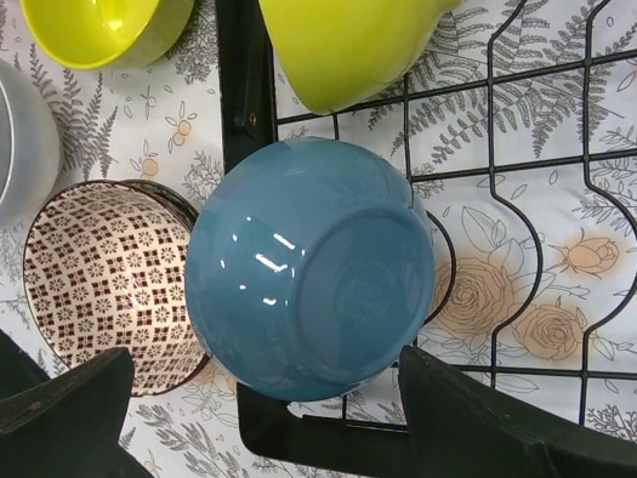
### In this picture, how far from the camera is the blue bowl at pixel (310,272), in centimeters?
Estimated at 16.4 cm.

### Lateral offset direction of the lime green bowl at pixel (83,33) relative to the TCP: left or right?
The answer is left.

### how much to nudge the hand left or right for the patterned bowl at pixel (104,257)
Report lengths in centimeters.
That's 9.9 cm to the left.

### How far to go forward till I'm level with the lime green bowl at pixel (83,33), in centimeters?
23.4 cm along the approach axis.

### Relative to my fingertips, how far to the side is the blue bowl at pixel (310,272), in centimeters?
Looks like 1.5 cm to the right.

### If the hand keeps moving straight where it points, how far until the fingertips are level with the patterned bowl at pixel (104,257), in centimeters?
12.4 cm ahead.

